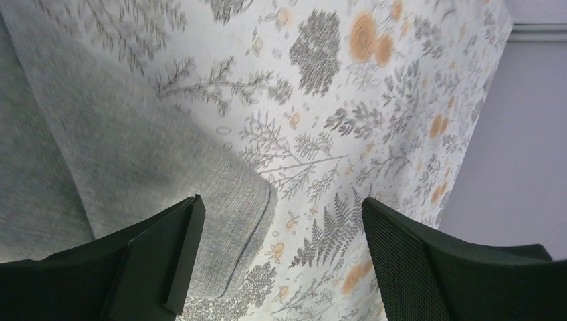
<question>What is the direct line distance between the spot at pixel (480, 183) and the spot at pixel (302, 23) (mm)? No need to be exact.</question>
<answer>Around 655 millimetres.</answer>
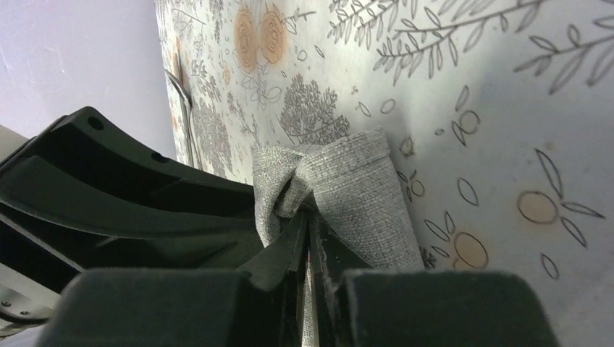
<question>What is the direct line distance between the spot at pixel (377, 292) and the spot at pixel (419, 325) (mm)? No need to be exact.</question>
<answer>Around 5 millimetres.</answer>
